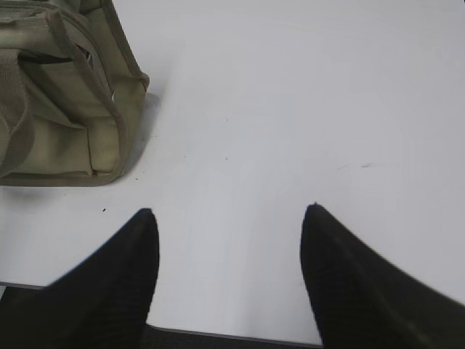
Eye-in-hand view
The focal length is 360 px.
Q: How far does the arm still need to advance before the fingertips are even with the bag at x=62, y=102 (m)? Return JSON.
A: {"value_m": 0.254}
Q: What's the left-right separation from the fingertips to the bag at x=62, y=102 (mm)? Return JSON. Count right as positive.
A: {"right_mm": -162}
